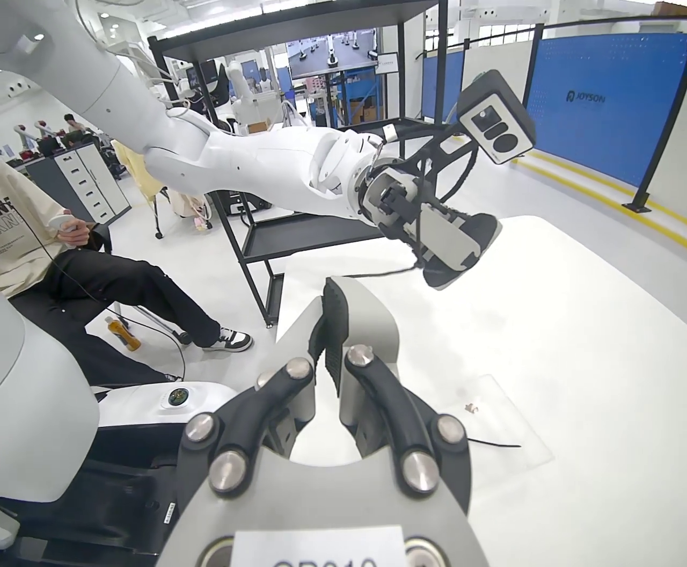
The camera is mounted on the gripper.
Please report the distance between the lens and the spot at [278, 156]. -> 34.2 cm
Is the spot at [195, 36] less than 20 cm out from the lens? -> No
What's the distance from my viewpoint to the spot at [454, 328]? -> 37.1 cm
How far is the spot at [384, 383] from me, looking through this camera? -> 7.2 cm
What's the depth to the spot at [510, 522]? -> 21.0 cm
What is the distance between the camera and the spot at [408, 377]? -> 33.0 cm
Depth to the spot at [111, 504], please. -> 43.3 cm
